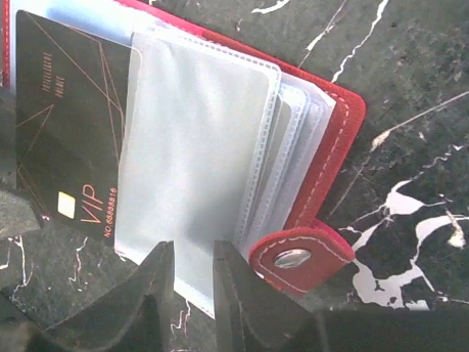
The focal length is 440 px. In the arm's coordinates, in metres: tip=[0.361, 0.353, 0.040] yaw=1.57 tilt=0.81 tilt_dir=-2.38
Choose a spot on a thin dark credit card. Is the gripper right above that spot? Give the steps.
Thin dark credit card: at (73, 64)
Spot straight below the gripper: (228, 228)
Gap right in the picture ≈ -0.053 m
Gap up in the picture ≈ 0.059 m
Picture right, in the arm's axes = (cos(yaw), sin(yaw)) = (cos(1.57), sin(1.57)) = (0.001, 1.000)
Picture up, in the arm's axes = (-sin(yaw), cos(yaw)) = (-1.000, 0.001)
Move = gap right × picture right + gap up × picture up = -0.053 × (0.001, 1.000) + 0.059 × (-1.000, 0.001) = (-0.059, -0.053) m
New position = tip + move = (0.361, 0.353) + (-0.059, -0.053) = (0.302, 0.300) m
Length of the move = √((-0.059)² + (-0.053)²) = 0.079 m
Lined up (within 0.02 m)? 0.079 ≥ 0.02, so no
